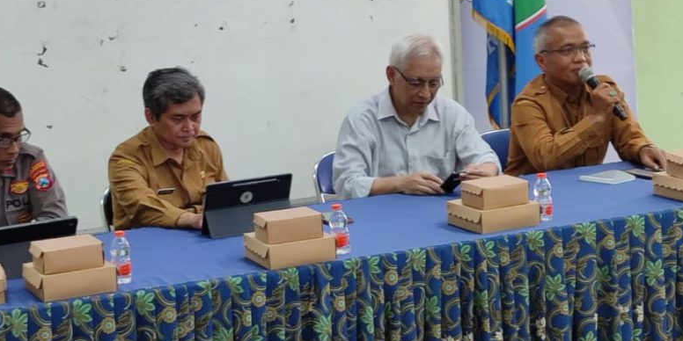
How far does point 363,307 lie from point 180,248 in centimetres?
58

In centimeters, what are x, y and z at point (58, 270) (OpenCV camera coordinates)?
(-65, 23, 244)

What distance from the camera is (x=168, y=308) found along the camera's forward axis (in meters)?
2.47

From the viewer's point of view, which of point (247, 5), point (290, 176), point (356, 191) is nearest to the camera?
point (290, 176)

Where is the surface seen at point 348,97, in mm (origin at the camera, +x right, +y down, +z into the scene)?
(34, -334, 4889)

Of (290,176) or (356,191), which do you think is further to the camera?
(356,191)

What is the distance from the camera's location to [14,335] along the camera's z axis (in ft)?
7.64

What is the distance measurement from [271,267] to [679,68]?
410 cm

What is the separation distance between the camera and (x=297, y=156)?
482cm

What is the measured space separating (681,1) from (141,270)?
4.28 meters

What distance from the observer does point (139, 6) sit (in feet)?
14.5

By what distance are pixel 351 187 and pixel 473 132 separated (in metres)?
0.55

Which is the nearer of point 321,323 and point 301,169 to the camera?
point 321,323

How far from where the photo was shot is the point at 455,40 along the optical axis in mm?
5148

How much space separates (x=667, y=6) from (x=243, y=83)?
2652mm

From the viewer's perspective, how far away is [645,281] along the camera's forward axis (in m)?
3.00

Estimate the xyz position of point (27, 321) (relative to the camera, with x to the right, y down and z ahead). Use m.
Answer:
(-0.69, 0.33, 2.35)

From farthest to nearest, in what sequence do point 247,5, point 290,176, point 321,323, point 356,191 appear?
point 247,5 → point 356,191 → point 290,176 → point 321,323

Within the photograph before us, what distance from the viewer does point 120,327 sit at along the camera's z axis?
2.44m

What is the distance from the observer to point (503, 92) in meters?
5.00

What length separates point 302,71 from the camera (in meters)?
4.78

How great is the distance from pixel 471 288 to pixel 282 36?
2.21 meters

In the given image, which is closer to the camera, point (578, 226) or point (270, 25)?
point (578, 226)
